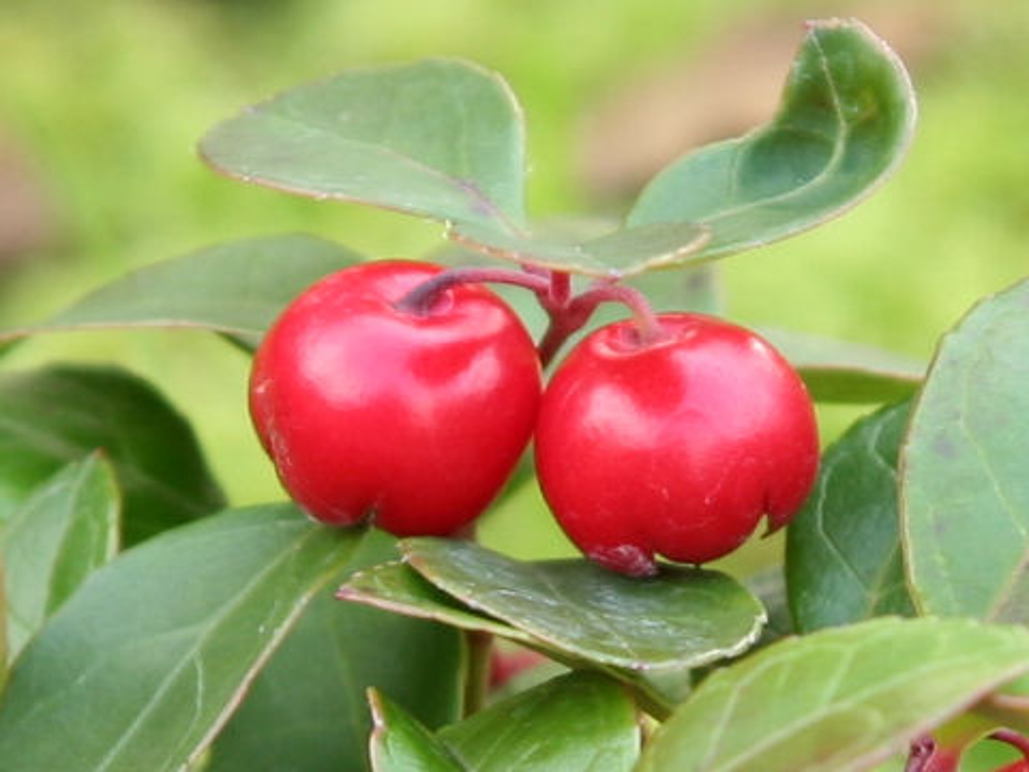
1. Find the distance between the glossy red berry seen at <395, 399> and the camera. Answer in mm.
Approximately 105 millimeters
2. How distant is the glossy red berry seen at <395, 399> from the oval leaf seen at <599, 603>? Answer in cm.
Approximately 1.0 centimeters
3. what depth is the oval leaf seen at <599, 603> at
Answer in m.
Approximately 0.104 meters
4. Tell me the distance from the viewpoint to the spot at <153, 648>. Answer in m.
Approximately 0.110 meters
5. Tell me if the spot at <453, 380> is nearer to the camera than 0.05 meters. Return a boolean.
False
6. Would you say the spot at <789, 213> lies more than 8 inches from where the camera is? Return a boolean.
False
